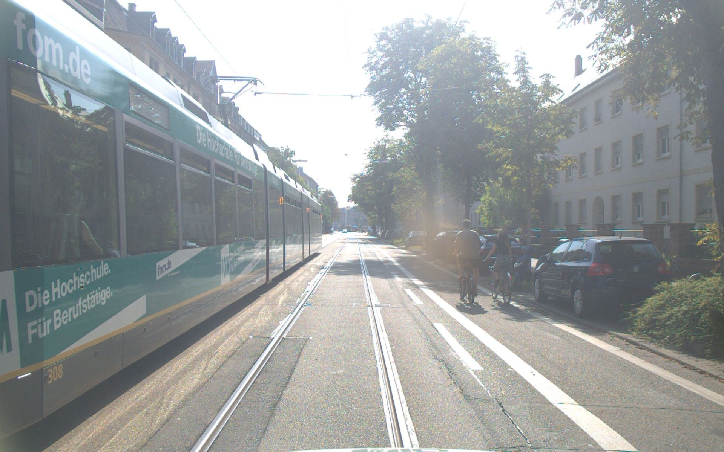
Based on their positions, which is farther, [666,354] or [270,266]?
[270,266]

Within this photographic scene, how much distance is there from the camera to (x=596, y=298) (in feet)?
37.2

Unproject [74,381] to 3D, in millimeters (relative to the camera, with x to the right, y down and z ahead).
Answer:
(-2117, 1094, 4392)

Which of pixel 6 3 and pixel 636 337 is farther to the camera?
pixel 636 337

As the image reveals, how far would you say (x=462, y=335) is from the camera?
9.04 m

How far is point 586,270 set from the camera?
38.0ft

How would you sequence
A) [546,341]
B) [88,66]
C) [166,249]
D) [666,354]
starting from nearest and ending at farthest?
[88,66], [166,249], [666,354], [546,341]

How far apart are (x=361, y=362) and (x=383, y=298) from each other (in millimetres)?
6554

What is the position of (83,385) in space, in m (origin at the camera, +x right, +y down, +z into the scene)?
(-2.11, 1.16, 4.53)

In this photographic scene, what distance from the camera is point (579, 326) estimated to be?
435 inches

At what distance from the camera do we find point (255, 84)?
57.6 feet

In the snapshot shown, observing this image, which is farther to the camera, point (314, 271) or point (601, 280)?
point (314, 271)

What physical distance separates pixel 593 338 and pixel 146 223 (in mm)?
7009

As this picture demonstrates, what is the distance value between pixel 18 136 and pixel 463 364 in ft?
16.3

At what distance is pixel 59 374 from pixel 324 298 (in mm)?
9667

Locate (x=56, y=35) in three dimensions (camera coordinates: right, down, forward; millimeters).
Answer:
(-2246, -1284, 4394)

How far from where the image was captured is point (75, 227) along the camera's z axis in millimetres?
5005

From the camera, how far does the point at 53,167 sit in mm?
4276

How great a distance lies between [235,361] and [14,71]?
409 cm

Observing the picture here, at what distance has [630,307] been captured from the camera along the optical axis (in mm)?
11188

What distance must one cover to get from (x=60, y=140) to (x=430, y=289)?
13085 mm

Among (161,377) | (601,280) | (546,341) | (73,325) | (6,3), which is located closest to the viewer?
(6,3)

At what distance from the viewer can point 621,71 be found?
42.2 ft
